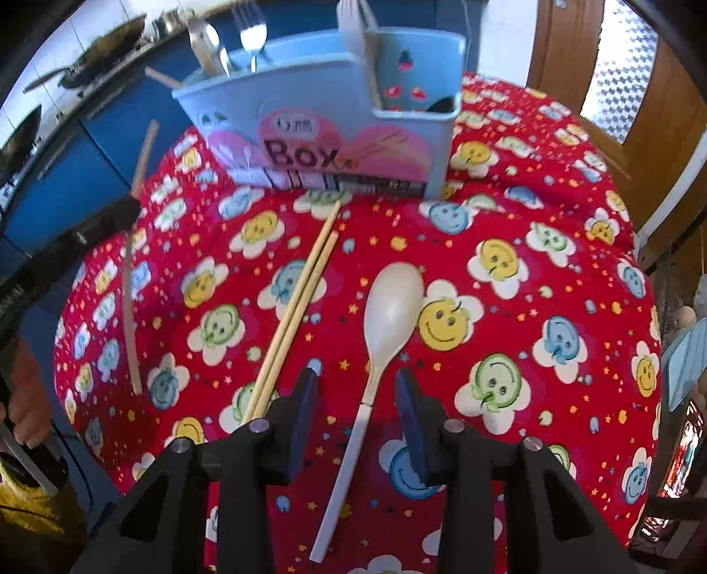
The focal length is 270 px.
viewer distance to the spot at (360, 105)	0.112 metres
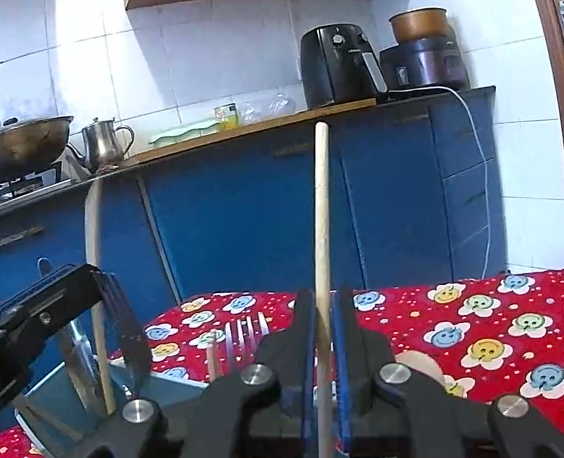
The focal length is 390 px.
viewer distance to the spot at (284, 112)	1.113 metres
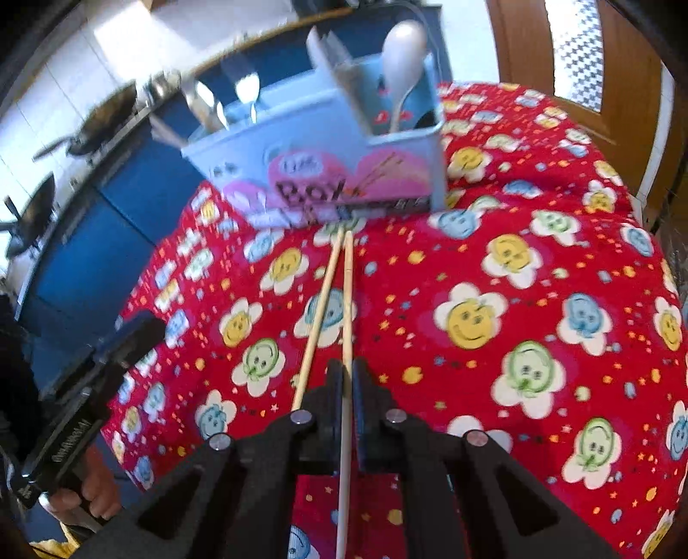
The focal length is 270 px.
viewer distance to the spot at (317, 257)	0.193 metres
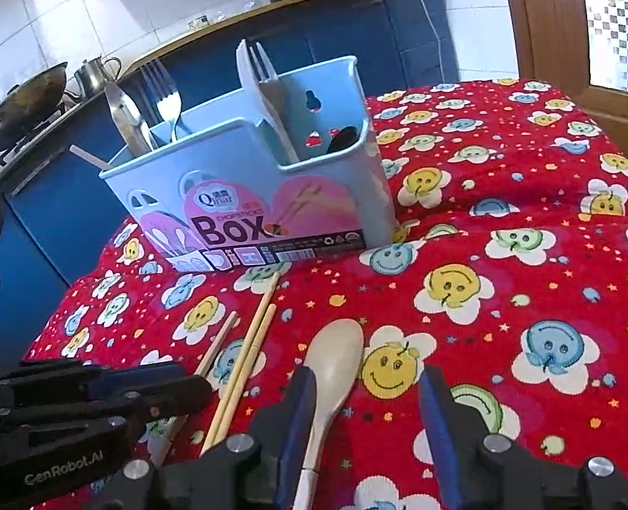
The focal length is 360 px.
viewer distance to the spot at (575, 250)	0.154 metres
